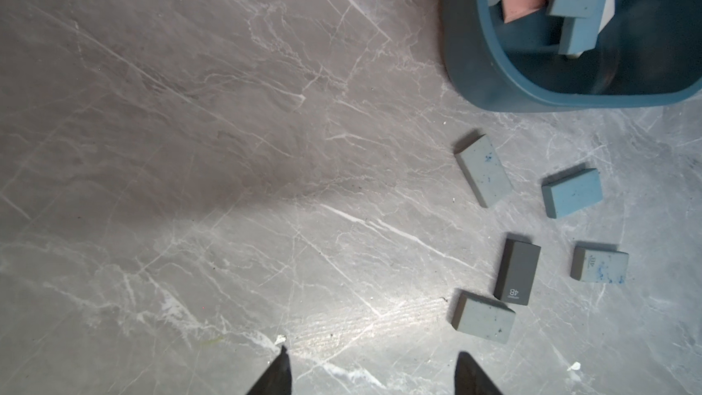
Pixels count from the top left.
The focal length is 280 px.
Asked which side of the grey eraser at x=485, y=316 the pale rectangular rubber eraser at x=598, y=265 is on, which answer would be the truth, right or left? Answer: right
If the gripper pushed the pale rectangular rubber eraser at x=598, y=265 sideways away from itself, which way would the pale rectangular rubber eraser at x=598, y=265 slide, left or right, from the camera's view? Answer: right
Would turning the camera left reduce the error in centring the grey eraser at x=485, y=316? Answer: no
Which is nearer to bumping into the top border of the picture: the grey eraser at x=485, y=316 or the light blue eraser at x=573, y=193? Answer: the light blue eraser
